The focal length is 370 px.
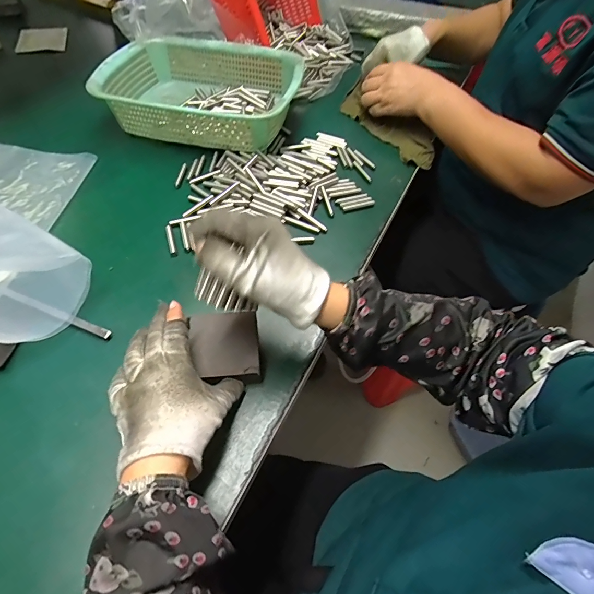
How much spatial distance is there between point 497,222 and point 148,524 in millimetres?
641

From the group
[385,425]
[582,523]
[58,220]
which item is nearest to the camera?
[582,523]

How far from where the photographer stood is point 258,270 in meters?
0.26

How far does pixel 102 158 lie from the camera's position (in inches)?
21.40

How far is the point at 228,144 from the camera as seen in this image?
0.55 meters

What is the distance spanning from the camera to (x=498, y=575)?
0.18m

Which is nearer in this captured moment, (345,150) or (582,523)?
(582,523)

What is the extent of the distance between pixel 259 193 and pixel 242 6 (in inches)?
14.05

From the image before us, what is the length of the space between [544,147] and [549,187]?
0.06m

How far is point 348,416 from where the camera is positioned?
43.02 inches

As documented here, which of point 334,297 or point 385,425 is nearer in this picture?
point 334,297

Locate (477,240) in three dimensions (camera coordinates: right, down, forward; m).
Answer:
(0.323, -0.101, 0.655)

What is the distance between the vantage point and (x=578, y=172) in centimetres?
45.9

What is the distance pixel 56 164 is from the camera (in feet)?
1.75

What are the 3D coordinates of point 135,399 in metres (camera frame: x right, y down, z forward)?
(-0.130, 0.082, 0.294)

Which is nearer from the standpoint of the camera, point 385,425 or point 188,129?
point 188,129

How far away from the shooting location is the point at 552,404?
0.802 ft

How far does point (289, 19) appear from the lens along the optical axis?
85.0cm

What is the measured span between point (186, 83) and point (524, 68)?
561 millimetres

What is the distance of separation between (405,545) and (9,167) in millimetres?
667

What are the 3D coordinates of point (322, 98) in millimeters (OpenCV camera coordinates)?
(48, -380, 700)

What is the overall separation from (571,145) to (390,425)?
0.84 metres

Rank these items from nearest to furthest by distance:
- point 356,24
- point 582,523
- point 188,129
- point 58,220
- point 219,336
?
point 582,523 → point 219,336 → point 58,220 → point 188,129 → point 356,24
